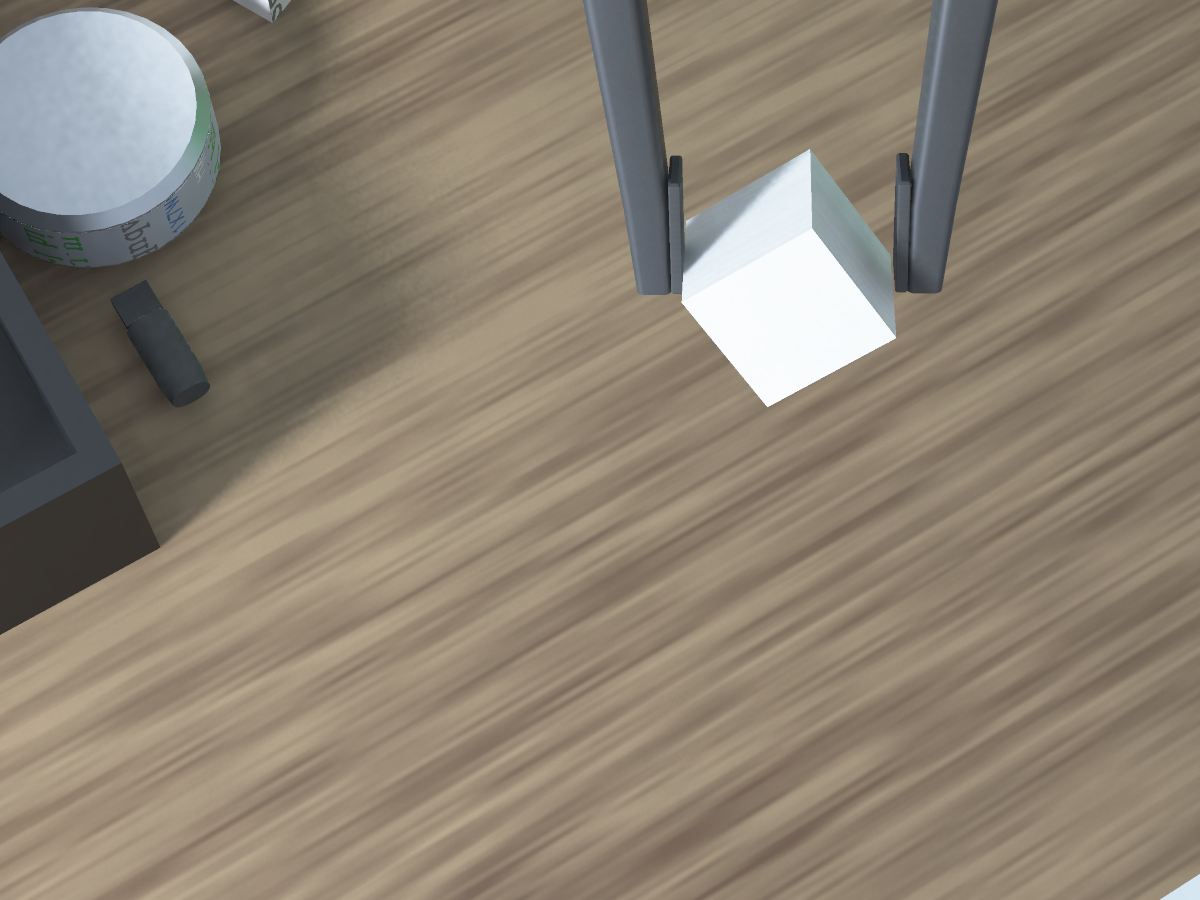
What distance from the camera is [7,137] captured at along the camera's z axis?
809mm

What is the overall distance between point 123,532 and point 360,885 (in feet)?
0.434

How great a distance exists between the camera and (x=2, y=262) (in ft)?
2.455

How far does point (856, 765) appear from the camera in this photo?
77.0cm

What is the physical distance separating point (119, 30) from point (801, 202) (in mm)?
428

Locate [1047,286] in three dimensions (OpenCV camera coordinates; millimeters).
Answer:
(152, -55, 833)

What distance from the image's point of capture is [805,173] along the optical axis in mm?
465

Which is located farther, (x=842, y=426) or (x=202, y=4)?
(x=202, y=4)

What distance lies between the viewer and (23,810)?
762 millimetres

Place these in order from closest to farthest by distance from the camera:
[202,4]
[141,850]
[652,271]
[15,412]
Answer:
1. [652,271]
2. [141,850]
3. [15,412]
4. [202,4]

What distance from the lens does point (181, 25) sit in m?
0.866

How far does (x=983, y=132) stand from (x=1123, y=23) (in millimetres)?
69

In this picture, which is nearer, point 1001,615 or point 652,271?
point 652,271

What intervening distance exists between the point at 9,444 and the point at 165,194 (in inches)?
3.79

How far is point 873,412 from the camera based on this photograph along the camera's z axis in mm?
815

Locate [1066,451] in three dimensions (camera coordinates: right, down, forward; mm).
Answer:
(154, 0, 811)

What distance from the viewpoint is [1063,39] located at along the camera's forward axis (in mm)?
869
